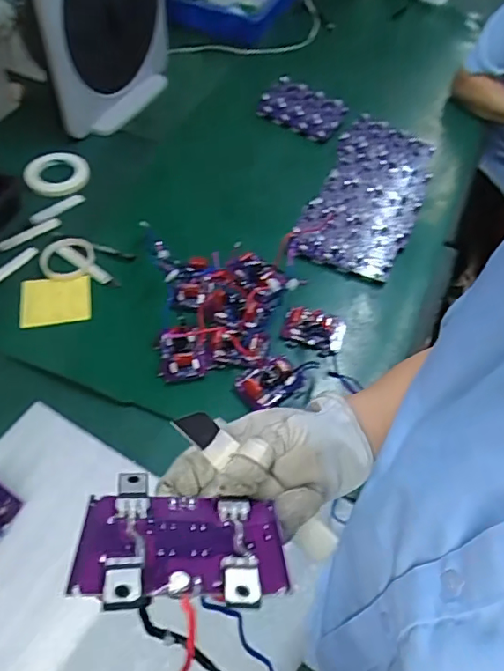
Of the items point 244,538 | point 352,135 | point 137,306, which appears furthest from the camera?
point 352,135

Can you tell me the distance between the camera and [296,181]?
1273 mm

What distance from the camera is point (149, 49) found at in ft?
4.20

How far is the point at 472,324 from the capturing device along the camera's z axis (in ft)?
1.07

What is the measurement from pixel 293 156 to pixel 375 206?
0.27 m

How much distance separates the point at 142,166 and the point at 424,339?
2.390ft

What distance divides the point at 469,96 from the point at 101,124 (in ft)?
2.87

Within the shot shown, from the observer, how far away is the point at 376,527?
1.100ft

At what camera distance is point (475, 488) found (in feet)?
0.87

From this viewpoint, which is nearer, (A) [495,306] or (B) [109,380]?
(A) [495,306]

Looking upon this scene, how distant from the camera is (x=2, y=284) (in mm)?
906

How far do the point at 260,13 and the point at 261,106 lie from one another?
403 millimetres

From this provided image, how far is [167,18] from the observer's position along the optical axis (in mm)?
1314

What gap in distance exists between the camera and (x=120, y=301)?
89.8 centimetres

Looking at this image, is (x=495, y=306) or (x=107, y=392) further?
(x=107, y=392)

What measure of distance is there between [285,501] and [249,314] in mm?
581

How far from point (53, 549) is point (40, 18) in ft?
2.99

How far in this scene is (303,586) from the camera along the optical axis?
375 millimetres

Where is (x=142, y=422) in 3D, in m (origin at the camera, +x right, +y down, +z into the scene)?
(-0.158, 0.125, 0.767)

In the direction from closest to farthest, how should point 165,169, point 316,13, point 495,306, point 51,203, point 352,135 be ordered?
point 495,306
point 51,203
point 352,135
point 165,169
point 316,13

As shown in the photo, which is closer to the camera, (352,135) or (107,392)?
(107,392)

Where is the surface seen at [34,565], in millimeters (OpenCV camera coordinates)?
(-262, 278, 641)

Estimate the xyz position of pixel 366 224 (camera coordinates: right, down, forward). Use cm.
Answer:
(21.6, -21.1, 100.3)
